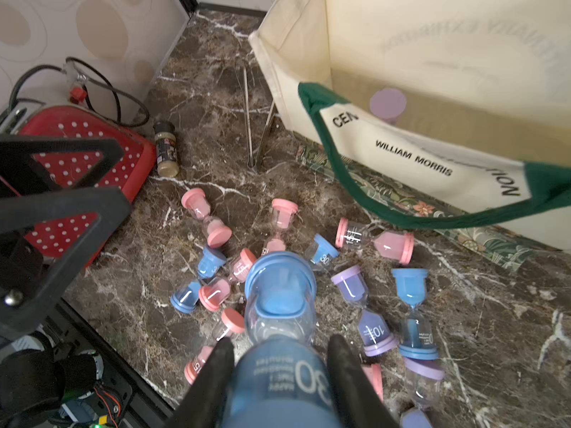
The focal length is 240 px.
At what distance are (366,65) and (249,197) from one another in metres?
0.261

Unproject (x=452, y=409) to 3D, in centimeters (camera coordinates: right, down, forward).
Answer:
(20.5, 22.4, 30.1)

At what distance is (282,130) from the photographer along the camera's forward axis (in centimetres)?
45.5

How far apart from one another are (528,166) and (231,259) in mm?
377

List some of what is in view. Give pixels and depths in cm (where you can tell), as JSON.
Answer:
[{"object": "spice jar", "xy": [166, 147], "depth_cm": 47.3}, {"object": "purple hourglass", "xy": [387, 104], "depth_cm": 30.8}, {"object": "blue hourglass", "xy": [281, 296]}]

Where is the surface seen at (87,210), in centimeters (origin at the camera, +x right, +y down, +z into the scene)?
(-10.3, -0.2, 12.2)

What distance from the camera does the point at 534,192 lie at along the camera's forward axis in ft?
0.486

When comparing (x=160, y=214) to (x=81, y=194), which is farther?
(x=160, y=214)

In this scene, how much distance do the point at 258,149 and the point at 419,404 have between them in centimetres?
42.3

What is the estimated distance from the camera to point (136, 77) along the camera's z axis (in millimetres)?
605

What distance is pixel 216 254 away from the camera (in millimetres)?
398

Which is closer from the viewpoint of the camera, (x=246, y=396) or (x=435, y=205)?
(x=246, y=396)

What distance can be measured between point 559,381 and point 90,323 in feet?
2.348

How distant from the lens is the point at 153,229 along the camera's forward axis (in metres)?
0.475

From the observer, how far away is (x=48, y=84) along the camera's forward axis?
43.0 cm

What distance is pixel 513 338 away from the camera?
0.991ft

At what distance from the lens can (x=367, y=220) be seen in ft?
1.245
